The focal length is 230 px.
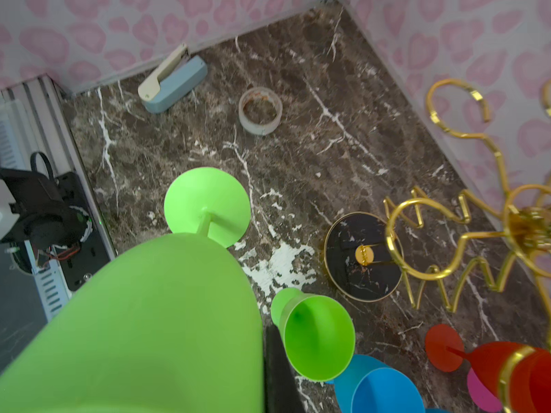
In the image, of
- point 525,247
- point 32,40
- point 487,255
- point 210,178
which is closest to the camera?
point 210,178

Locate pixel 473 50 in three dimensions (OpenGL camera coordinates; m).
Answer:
(0.371, 0.276, -0.464)

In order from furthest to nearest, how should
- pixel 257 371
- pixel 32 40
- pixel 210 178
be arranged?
pixel 32 40 > pixel 210 178 > pixel 257 371

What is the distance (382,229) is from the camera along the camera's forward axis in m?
0.464

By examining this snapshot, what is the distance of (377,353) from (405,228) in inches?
9.18

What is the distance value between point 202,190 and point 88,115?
47.6 centimetres

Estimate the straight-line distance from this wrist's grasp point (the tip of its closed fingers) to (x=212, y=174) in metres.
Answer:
0.100

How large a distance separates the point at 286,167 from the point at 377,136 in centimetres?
22.2

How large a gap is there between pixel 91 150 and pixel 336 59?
22.72 inches

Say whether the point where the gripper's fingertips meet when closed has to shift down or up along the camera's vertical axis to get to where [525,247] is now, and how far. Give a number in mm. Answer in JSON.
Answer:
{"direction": "up", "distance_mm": 22}

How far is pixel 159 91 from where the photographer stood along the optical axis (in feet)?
1.460

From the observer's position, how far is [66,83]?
48.8 cm

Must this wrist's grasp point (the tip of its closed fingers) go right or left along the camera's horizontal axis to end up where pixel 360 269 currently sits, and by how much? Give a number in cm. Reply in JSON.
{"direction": "right", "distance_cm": 16.3}

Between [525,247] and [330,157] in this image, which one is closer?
[525,247]

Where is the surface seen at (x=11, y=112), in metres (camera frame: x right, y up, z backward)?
(-0.526, 0.175, -0.428)

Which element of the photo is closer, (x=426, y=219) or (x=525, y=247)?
(x=525, y=247)

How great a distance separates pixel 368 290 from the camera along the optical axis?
1.418 feet

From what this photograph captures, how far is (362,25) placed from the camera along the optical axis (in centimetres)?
61.4

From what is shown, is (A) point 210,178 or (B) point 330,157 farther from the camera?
(B) point 330,157

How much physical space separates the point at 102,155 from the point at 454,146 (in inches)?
30.18

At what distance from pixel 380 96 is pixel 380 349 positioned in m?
0.505

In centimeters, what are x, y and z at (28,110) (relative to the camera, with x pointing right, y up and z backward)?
(-49.7, 18.1, -43.4)

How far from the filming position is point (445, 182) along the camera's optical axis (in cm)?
53.4

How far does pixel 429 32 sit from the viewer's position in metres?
0.512

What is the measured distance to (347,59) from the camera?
0.577m

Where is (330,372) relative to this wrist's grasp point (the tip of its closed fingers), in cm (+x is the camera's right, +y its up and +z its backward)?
(6.8, -12.3, -16.9)

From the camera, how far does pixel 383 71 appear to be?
583 mm
